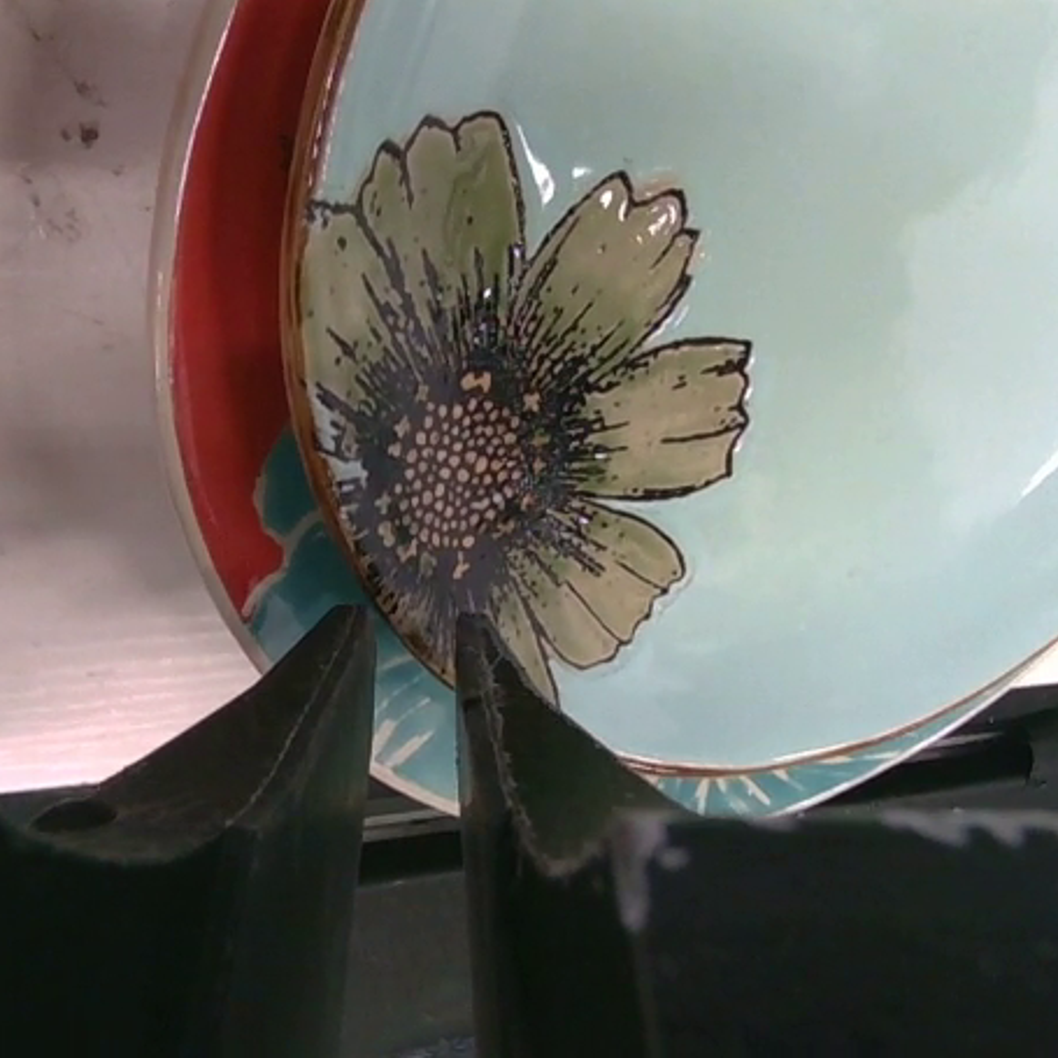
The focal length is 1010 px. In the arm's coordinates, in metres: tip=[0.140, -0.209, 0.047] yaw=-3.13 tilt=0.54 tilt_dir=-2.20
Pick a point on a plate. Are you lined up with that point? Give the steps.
Plate: at (840, 254)
Where the gripper would land: (398, 601)
Error right in the image ≈ 0.082 m
Error up in the image ≈ 0.045 m
Image right, in the arm's axes = (cos(yaw), sin(yaw)) = (cos(-3.13), sin(-3.13)) = (-1.000, -0.012)
Image up, in the arm's axes = (-sin(yaw), cos(yaw)) = (0.012, -1.000)
Move = error right × image right + error up × image up = 0.082 × (-1.000, -0.012) + 0.045 × (0.012, -1.000) = (-0.081, -0.046) m
Goal = tip + move = (0.140, -0.209) + (-0.081, -0.046) = (0.059, -0.255) m
Length of the move = √((-0.081)² + (-0.046)²) = 0.093 m
Lined up (within 0.02 m)? 0.093 ≥ 0.02, so no
